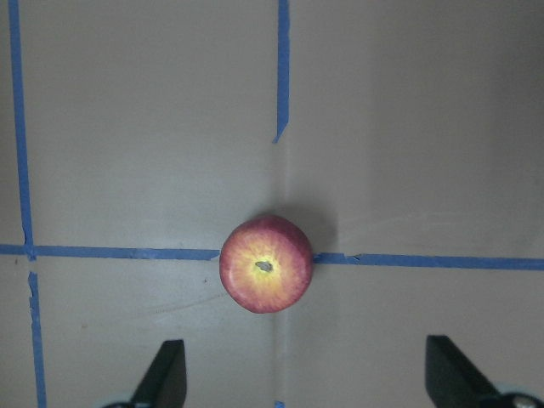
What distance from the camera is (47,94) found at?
0.35 meters

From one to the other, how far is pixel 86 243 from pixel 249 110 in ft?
0.64

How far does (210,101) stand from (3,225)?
0.760 feet

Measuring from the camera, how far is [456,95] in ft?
1.03

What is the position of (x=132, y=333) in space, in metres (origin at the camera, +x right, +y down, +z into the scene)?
(-0.136, 0.124, 0.369)

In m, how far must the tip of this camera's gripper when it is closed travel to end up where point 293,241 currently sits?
0.13

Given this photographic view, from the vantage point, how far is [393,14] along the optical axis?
0.31m

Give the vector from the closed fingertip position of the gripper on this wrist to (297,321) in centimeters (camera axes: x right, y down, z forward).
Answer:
(0.8, 4.8, 19.1)

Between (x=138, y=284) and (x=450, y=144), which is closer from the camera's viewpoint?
(x=450, y=144)

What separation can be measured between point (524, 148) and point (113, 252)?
0.36m

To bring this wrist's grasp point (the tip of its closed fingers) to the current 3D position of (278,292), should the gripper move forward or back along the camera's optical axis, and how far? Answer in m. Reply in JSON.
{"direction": "forward", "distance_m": 0.128}

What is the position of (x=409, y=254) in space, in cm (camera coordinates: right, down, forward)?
(11.2, 4.5, 33.3)

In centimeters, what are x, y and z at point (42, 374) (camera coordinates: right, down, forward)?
(-23.1, 17.1, 38.4)

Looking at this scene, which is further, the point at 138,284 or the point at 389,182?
the point at 138,284

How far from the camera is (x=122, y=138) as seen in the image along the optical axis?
0.35 m

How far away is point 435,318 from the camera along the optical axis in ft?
1.10

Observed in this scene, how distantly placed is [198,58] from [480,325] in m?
0.33

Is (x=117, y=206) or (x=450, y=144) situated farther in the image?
(x=117, y=206)

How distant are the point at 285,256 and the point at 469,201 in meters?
0.16

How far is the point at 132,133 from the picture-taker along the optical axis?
346mm

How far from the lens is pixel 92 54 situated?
0.34 meters

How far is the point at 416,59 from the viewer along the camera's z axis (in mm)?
315

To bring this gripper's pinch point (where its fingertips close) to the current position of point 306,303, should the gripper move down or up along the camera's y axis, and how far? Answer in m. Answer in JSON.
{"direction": "down", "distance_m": 0.030}

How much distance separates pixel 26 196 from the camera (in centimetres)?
36.4

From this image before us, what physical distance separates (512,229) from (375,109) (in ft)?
0.49
